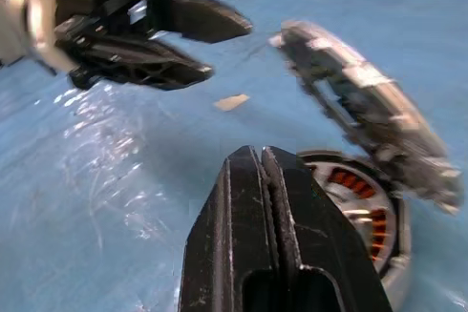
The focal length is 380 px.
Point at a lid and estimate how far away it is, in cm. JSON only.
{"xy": [379, 120], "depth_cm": 12.8}
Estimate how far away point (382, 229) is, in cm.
15.3
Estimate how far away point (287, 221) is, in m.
0.068
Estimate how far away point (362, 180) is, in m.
0.171
